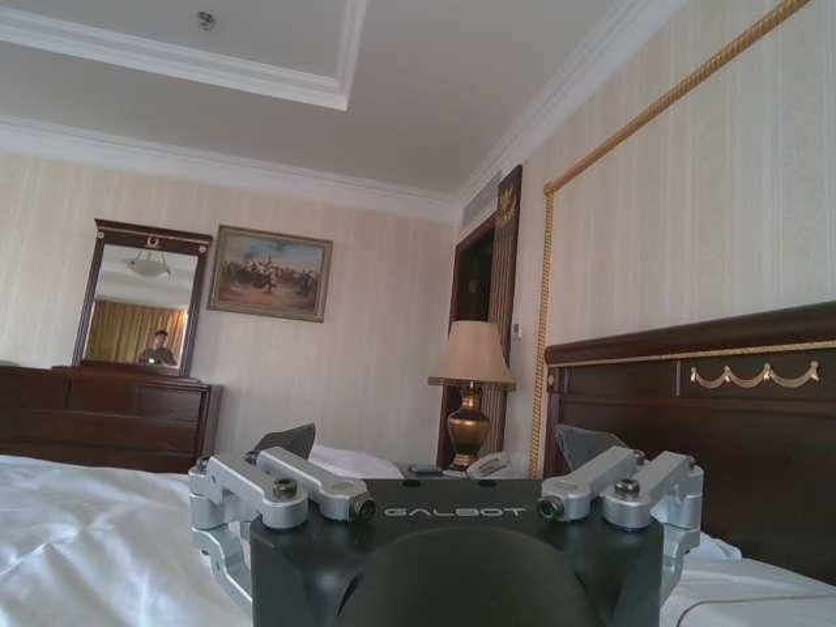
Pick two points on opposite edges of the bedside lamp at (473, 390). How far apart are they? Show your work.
Physical span ≈ 57.3 cm
Endpoints: (456, 321), (485, 436)
Span in the image = √((485 − 456)² + (436 − 321)²) = 119 px
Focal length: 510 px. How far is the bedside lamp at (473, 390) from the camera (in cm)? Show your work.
Distance = focal length × physical span / span in the image = 510 × 57.3 / 119 = 245.6 cm
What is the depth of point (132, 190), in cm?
348.8
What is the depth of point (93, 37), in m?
2.59
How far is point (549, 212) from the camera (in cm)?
240.4
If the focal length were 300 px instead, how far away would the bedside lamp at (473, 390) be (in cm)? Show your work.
Distance = focal length × physical span / span in the image = 300 × 57.3 / 119 = 144.5 cm
